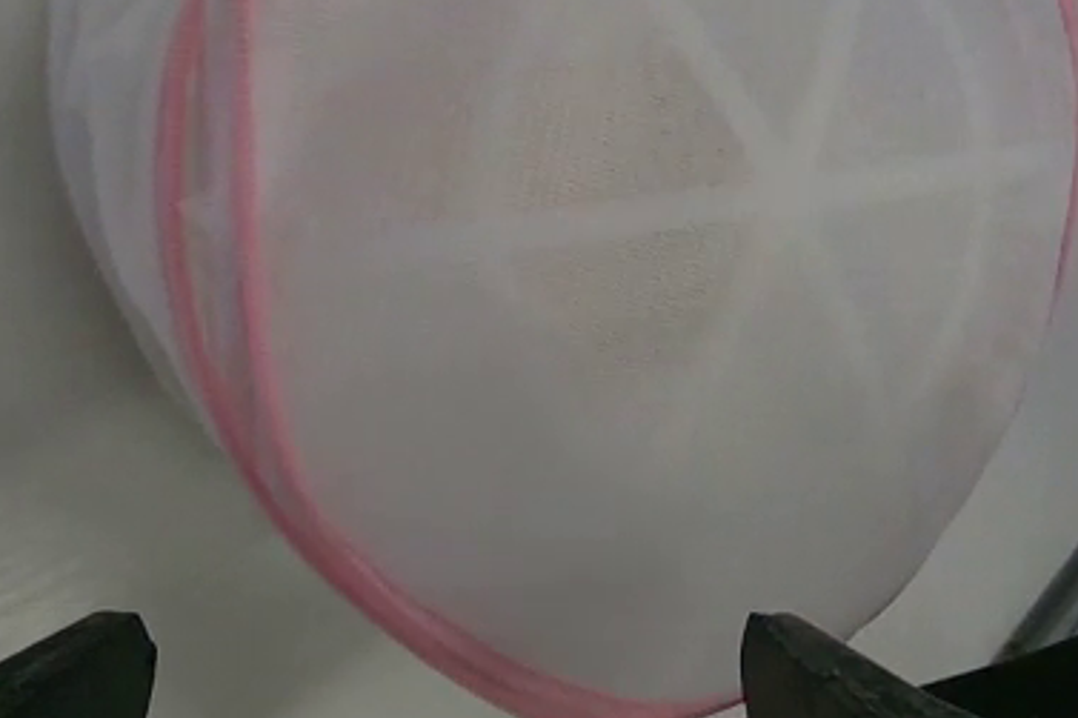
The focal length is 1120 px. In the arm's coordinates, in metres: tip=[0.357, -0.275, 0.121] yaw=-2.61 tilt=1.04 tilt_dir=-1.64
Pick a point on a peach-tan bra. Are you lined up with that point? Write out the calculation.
Peach-tan bra: at (627, 193)
Spot straight below the gripper: (372, 614)
Offset right in the picture ≈ 0.028 m
Offset up in the picture ≈ 0.059 m
Picture right, in the arm's axes = (cos(yaw), sin(yaw)) = (cos(-2.61), sin(-2.61)) = (-0.862, -0.507)
Picture up, in the arm's axes = (-sin(yaw), cos(yaw)) = (0.507, -0.862)
Move = offset right × picture right + offset up × picture up = 0.028 × (-0.862, -0.507) + 0.059 × (0.507, -0.862) = (0.006, -0.065) m
Goal = tip + move = (0.357, -0.275) + (0.006, -0.065) = (0.363, -0.340) m
Length of the move = √(0.006² + (-0.065)²) = 0.065 m
Lined up (within 0.02 m)? 0.065 ≥ 0.02, so no
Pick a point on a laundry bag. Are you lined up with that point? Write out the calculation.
Laundry bag: at (593, 235)
Spot straight below the gripper: (372, 614)
Offset right in the picture ≈ 0.024 m
Offset up in the picture ≈ 0.053 m
Picture right, in the arm's axes = (cos(yaw), sin(yaw)) = (cos(-2.61), sin(-2.61)) = (-0.862, -0.507)
Picture up, in the arm's axes = (-sin(yaw), cos(yaw)) = (0.507, -0.862)
Move = offset right × picture right + offset up × picture up = 0.024 × (-0.862, -0.507) + 0.053 × (0.507, -0.862) = (0.006, -0.058) m
Goal = tip + move = (0.357, -0.275) + (0.006, -0.058) = (0.363, -0.333) m
Length of the move = √(0.006² + (-0.058)²) = 0.058 m
Lined up (within 0.02 m)? 0.058 ≥ 0.02, so no
